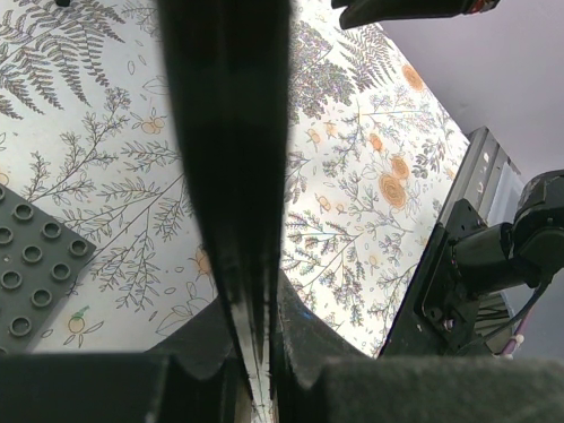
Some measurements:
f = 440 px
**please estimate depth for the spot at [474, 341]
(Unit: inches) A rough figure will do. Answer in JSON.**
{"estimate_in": 17}

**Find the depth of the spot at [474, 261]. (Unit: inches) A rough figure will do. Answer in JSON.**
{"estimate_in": 17}

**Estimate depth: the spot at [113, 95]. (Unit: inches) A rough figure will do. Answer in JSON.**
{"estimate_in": 12}

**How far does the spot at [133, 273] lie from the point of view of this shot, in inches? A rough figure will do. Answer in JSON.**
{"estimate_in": 10}

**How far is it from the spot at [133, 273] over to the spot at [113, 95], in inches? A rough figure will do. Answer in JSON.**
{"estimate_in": 5}

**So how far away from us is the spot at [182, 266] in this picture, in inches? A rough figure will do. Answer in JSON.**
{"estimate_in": 11}

